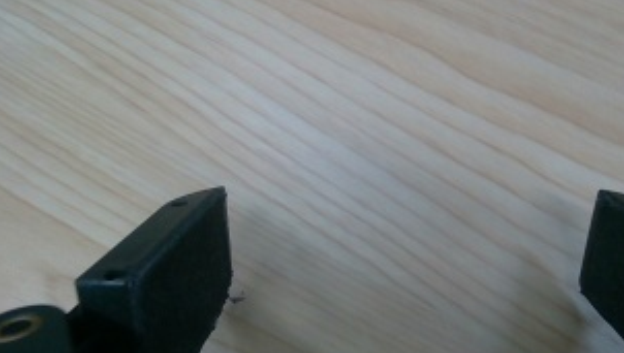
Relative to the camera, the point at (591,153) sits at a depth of 4.6 inches.
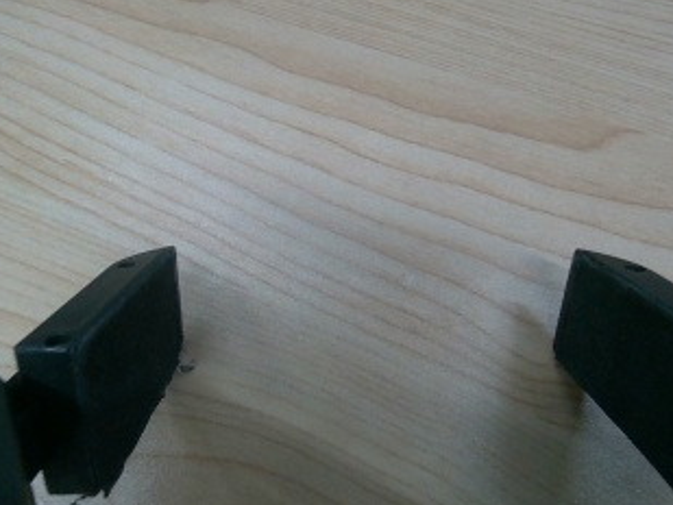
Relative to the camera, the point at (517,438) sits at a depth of 3.8 inches.
